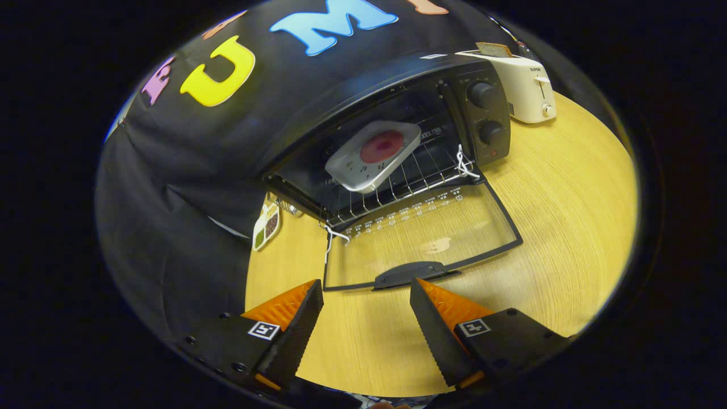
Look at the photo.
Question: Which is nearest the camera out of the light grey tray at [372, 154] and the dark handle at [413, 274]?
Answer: the dark handle

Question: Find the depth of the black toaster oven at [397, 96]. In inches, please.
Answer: 5.7 inches

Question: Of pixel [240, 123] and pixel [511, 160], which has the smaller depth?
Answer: pixel [511, 160]

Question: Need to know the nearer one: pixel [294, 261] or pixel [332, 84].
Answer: pixel [294, 261]

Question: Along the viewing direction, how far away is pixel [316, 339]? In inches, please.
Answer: 7.5 inches

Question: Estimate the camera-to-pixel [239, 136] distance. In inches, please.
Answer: 19.6 inches

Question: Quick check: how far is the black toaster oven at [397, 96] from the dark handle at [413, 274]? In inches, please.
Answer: 8.4 inches

